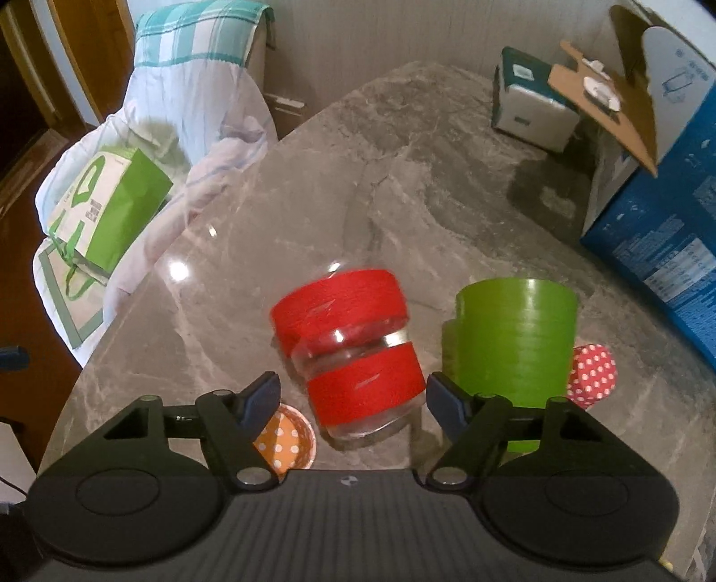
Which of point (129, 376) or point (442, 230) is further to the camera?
point (442, 230)

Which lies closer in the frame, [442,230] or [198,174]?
[442,230]

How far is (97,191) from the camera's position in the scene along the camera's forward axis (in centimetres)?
52.7

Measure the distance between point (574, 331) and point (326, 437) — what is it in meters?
0.146

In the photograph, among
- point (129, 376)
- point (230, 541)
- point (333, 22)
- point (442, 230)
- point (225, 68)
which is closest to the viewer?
point (230, 541)

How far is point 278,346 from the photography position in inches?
7.79

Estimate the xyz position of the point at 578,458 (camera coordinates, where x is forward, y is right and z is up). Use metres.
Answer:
(0.052, 0.047, -0.034)

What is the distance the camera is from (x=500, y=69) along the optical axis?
0.995 feet

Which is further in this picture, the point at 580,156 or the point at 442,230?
the point at 580,156

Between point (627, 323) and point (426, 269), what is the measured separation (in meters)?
0.186

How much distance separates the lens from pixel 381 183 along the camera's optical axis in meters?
0.258

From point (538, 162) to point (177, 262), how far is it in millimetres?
345

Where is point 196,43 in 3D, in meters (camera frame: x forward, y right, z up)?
(0.437, -0.293, 0.476)

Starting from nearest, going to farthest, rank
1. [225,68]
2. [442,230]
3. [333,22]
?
[442,230], [333,22], [225,68]

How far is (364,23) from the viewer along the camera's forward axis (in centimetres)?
39.0

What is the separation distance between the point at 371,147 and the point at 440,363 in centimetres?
19.7

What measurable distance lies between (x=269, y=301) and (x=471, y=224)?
0.160 meters

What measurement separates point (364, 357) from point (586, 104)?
222mm

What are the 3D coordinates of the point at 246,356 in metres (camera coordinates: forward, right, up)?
(0.195, -0.065, -0.036)

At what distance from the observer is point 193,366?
0.623ft

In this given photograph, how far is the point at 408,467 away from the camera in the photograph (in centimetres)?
16.8

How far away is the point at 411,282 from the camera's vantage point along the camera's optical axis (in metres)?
0.219

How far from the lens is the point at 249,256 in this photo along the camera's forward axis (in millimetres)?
225
